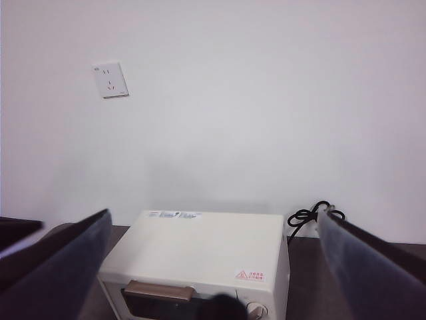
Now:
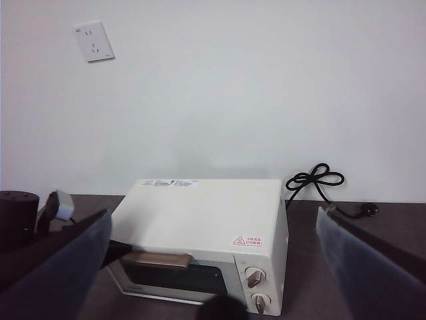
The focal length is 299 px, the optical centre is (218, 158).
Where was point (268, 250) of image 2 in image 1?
[270, 285]
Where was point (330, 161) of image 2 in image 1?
[331, 199]
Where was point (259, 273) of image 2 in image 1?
[261, 308]
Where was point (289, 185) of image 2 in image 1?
[291, 221]
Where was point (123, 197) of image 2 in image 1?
[127, 227]
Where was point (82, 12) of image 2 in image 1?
[101, 53]
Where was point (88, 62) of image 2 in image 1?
[103, 98]
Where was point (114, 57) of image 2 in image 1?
[128, 94]
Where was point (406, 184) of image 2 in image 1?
[406, 224]
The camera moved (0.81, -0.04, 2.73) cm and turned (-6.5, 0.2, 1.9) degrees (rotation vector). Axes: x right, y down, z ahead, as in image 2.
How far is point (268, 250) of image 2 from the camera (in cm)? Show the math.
Same point in image 1: (270, 285)
Lens distortion: small
Corrected for the turn = (270, 285) rotated by (6.5, -0.2, -1.9) degrees = (270, 245)
Parallax in y = 245 - 250 = -5 px, too small to triangulate
Depth ~ 49.3 cm
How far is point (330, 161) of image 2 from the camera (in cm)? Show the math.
Same point in image 1: (331, 199)
Lens distortion: small
Corrected for the turn = (331, 199) rotated by (6.5, -0.2, -1.9) degrees = (330, 161)
Parallax in x = 330 - 330 = 0 px, too small to triangulate
Depth ~ 77.8 cm
